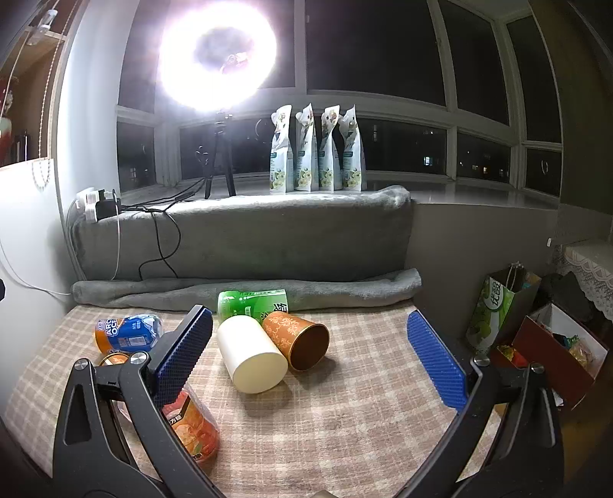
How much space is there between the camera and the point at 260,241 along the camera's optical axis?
0.441 metres

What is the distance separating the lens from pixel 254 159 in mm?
1158

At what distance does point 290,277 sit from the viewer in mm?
469

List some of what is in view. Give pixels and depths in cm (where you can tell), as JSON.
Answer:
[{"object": "checked table", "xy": [345, 421], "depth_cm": 21.5}, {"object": "clear plastic cup", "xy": [192, 429]}]

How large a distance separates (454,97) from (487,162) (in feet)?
1.623

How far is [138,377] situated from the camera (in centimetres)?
5.4

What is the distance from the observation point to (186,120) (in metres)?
0.993

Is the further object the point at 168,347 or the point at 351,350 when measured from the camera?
the point at 351,350

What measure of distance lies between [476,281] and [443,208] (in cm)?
26.3

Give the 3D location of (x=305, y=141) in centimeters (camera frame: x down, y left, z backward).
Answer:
(-25.4, 0.6, -55.7)

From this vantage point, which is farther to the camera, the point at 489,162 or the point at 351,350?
the point at 489,162

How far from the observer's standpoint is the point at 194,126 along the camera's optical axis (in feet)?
3.439

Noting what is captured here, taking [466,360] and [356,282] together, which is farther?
[356,282]

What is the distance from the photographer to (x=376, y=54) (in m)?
0.969

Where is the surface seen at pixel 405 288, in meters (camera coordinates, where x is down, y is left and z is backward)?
(0.088, -0.185, -0.417)

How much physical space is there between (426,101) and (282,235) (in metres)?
1.265

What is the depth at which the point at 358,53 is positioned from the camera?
964 mm

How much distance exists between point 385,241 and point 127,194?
0.966 meters
